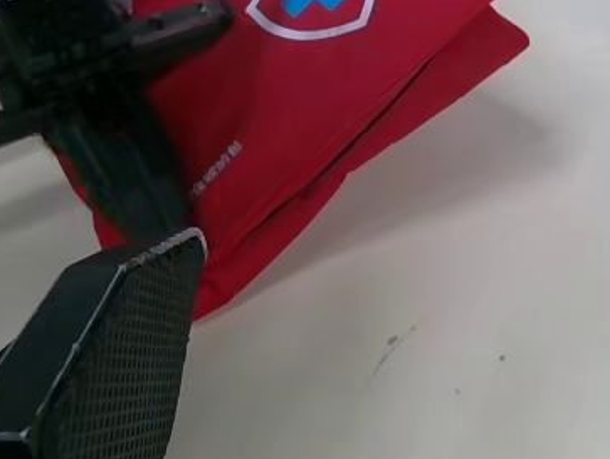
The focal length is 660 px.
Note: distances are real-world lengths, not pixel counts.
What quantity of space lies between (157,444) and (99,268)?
0.89 inches

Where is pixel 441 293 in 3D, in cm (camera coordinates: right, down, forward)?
(5.2, 2.4, 24.7)

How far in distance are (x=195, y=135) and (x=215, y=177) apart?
0.022 meters

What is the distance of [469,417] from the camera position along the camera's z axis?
213 millimetres

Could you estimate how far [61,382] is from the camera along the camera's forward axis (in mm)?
63

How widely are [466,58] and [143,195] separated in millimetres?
128

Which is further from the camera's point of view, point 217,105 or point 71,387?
point 217,105

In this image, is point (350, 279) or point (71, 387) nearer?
point (71, 387)

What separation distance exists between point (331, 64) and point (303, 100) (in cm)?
1.7

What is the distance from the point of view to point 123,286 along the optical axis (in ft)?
0.248

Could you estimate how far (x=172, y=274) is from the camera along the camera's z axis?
0.296 ft

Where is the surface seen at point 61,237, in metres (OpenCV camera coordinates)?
(-0.095, 0.003, 0.264)

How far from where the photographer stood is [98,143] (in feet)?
0.740

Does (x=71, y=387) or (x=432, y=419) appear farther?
(x=432, y=419)

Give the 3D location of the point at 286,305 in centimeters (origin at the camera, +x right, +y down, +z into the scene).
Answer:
(-0.7, 2.8, 24.4)

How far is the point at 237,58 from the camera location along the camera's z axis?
0.832 feet

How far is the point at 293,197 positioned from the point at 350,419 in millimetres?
77

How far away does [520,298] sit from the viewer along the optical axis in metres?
0.246

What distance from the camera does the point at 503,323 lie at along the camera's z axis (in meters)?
0.238

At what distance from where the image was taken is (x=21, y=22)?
8.16 inches

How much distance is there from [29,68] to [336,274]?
12.7 centimetres
